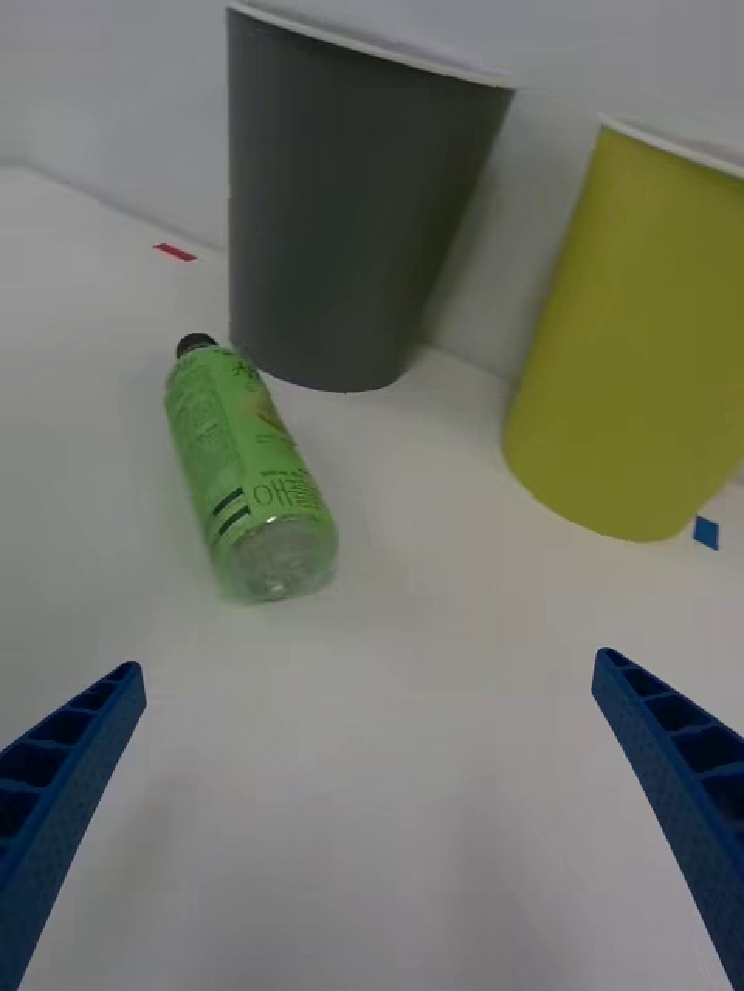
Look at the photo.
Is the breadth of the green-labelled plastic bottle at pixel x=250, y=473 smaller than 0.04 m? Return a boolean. false
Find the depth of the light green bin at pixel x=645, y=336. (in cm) 34 cm
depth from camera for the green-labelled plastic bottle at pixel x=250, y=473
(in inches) 12 in
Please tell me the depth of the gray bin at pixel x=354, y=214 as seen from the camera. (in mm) 394 mm
